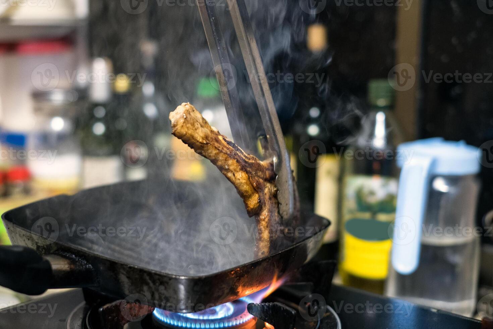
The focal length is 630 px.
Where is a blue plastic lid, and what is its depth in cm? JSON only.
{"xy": [441, 155], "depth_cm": 77.1}
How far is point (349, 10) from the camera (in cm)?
98.7
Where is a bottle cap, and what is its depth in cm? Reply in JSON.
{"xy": [100, 81], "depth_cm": 102.7}
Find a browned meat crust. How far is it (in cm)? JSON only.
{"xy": [233, 170], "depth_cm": 61.7}
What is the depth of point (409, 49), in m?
0.951
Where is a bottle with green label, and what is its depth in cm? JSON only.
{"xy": [370, 193], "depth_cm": 87.4}
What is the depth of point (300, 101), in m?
0.971
